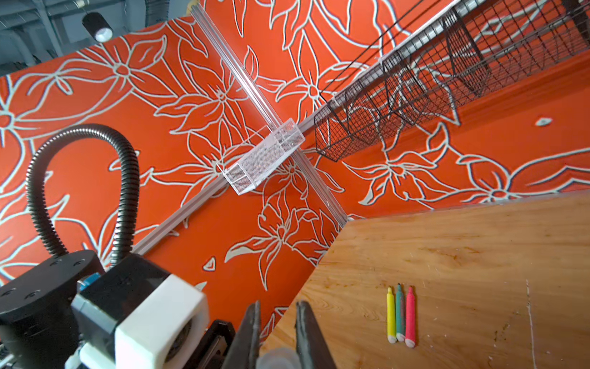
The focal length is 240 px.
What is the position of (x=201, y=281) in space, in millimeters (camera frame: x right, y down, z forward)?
(-275, 262, 684)

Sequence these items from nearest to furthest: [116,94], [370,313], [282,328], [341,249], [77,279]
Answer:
[282,328] < [77,279] < [370,313] < [116,94] < [341,249]

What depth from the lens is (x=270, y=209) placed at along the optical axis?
2.799 ft

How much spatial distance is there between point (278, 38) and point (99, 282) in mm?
758

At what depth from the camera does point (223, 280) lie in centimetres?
71.8

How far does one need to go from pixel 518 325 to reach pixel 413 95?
17.24 inches

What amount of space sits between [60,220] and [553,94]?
104.5 cm

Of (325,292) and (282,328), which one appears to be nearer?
(282,328)

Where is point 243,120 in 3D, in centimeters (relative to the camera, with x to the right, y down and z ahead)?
(-19.5, -22.1, 86.4)

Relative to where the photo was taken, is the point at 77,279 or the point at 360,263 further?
the point at 360,263

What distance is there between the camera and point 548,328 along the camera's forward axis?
1.160 feet

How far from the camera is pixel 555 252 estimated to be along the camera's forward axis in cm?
42.4

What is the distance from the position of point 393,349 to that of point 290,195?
1.809 ft

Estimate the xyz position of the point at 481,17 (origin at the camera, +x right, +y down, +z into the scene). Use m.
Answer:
(0.321, -0.271, 0.434)

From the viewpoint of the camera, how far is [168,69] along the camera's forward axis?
750 mm

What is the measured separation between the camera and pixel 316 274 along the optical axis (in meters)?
0.802

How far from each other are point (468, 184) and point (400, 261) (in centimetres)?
24.6

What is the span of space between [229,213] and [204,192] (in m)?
0.101

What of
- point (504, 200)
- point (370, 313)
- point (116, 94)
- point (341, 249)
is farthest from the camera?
point (341, 249)

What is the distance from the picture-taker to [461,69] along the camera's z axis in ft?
1.610

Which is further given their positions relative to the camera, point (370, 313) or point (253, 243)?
point (253, 243)

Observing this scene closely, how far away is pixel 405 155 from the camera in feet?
2.259

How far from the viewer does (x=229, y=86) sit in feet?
2.816
